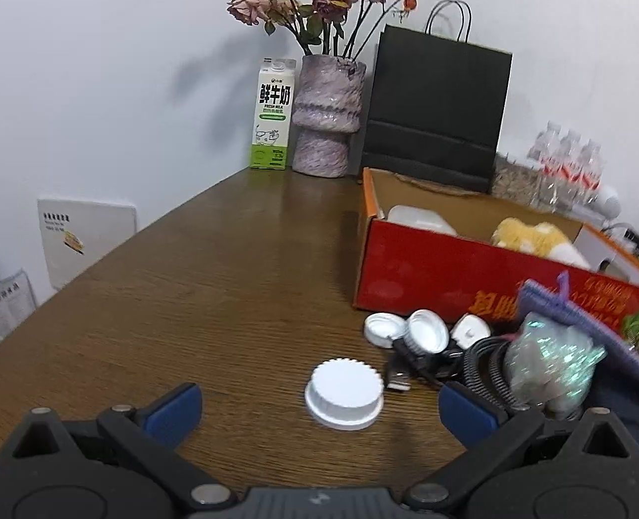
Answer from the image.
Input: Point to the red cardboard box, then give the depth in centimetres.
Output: <429, 272>, 25.7 centimeters
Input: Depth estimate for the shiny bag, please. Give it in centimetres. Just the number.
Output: 16.9
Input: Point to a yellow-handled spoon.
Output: yellow-handled spoon not found
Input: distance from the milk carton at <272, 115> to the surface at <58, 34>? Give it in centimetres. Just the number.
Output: 78.6
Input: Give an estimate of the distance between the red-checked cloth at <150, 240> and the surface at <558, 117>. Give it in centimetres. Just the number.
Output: not in frame
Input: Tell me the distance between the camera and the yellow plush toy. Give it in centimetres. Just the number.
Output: 38.6
